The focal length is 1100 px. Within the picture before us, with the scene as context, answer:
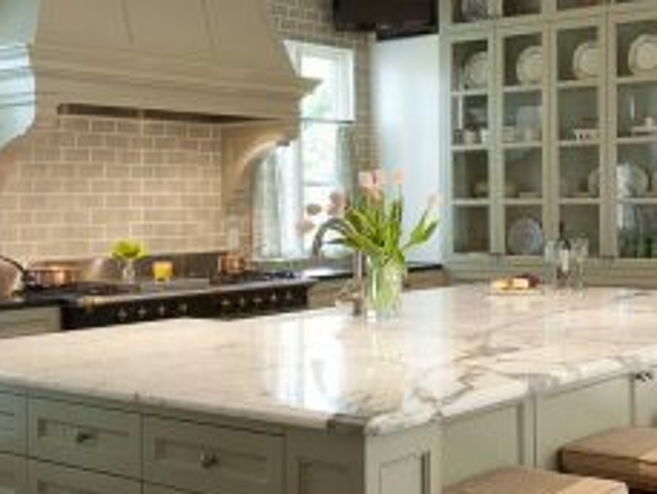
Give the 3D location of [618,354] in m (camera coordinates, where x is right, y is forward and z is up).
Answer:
(0.75, 2.81, -0.28)

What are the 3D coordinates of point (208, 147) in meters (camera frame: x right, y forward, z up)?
(-0.64, 6.38, 0.56)

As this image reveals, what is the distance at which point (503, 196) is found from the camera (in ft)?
21.9

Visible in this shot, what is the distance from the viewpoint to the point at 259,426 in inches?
92.1

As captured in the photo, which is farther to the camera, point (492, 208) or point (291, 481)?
point (492, 208)

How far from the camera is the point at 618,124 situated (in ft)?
20.1

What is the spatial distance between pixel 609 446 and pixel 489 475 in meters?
0.47

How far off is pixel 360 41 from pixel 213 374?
4913mm

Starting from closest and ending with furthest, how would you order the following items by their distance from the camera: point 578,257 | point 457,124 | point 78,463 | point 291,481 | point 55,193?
point 291,481, point 78,463, point 578,257, point 55,193, point 457,124

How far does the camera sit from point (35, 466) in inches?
114

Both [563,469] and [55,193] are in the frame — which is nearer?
[563,469]

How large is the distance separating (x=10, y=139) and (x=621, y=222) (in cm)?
318

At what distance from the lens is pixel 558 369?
261 centimetres

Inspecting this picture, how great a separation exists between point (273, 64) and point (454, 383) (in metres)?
3.77

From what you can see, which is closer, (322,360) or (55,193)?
(322,360)

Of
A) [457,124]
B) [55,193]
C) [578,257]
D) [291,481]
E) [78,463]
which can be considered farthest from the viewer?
[457,124]

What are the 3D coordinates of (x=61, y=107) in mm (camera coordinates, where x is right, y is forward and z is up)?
(-1197, 5415, 649)

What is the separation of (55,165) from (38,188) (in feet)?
0.49

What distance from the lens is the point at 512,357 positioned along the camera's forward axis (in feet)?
9.18

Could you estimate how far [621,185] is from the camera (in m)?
6.11

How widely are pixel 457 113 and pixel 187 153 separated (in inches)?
67.8

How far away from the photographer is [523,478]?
2.62 m

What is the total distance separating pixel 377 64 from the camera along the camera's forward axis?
24.2 ft
